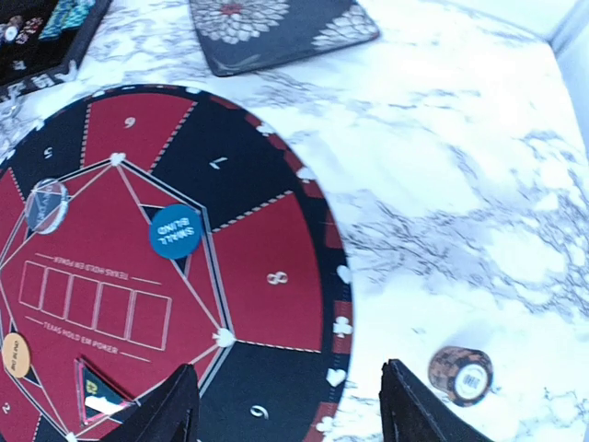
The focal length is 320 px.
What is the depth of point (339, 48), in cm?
29.5
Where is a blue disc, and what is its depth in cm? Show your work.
Pixel: (177, 226)
Edge pixels: (176, 204), (176, 259)
Span in the image = 259 - 204 = 55 px
True span ≈ 4.8 cm
Depth = focal length × true span / span in the image = 320 × 4.8 / 55 = 27.9 cm
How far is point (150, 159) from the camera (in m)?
0.286
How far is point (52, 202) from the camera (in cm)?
27.2
